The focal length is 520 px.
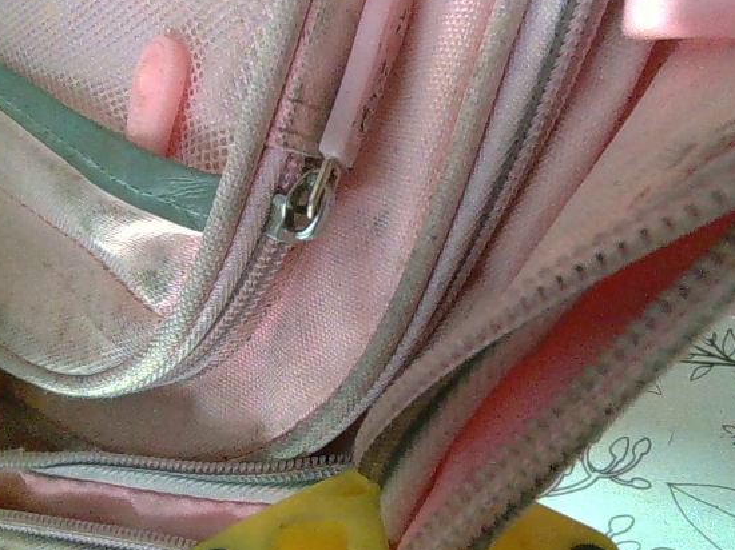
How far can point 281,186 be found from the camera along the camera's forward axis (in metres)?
0.080

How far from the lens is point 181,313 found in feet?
0.290

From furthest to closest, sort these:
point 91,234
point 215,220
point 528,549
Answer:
point 91,234
point 215,220
point 528,549

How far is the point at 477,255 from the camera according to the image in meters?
0.082

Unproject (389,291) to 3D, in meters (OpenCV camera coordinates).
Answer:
(0.004, 0.003, 0.084)

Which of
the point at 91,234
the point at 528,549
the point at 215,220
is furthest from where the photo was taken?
the point at 91,234

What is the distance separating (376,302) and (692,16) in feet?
0.188

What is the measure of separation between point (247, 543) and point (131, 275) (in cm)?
5.6

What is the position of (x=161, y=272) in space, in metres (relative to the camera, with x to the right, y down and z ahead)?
(-0.037, 0.000, 0.095)

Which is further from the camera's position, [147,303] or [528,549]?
[147,303]

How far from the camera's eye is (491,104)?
0.240 ft

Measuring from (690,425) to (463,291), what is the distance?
0.186ft

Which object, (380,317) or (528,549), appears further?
(380,317)

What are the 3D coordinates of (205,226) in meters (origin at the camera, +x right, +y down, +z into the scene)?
(-0.027, -0.008, 0.087)

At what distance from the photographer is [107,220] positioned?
10.0cm

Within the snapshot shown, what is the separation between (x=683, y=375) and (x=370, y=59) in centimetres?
8.3

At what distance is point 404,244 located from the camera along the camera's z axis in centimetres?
8.2

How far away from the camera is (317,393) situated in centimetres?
9.3

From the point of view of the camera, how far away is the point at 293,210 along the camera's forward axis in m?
0.081

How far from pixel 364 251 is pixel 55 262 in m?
0.070

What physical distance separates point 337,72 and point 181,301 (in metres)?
0.044

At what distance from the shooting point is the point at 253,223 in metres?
0.082
